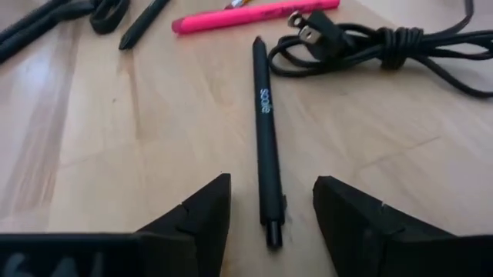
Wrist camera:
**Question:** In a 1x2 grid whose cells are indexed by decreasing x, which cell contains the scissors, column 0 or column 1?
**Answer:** column 1

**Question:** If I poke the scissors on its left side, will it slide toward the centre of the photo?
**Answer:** yes

